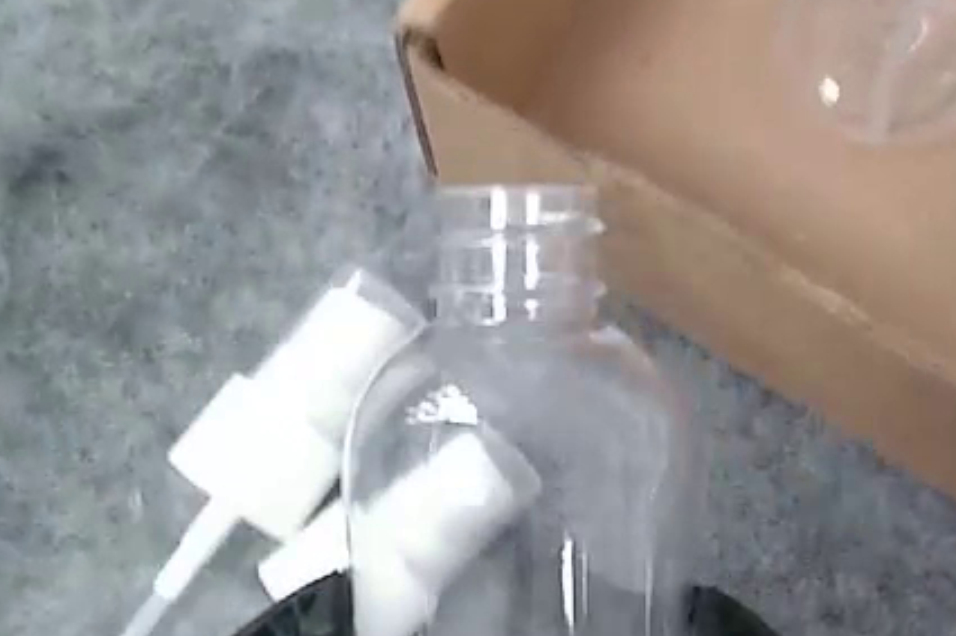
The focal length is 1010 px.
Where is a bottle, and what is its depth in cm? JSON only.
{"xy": [513, 461], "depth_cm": 12.0}
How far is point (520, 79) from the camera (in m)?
0.17
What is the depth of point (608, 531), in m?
0.12
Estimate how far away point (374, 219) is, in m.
0.17
